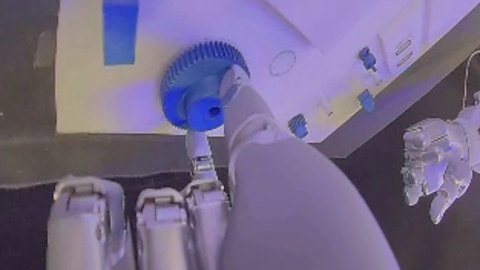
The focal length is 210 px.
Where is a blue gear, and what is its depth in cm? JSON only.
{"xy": [189, 89], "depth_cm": 11.6}
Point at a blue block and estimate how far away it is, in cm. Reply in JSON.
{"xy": [120, 6], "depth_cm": 5.0}
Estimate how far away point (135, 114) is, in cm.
12.6
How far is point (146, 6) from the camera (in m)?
0.076
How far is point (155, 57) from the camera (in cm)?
10.0
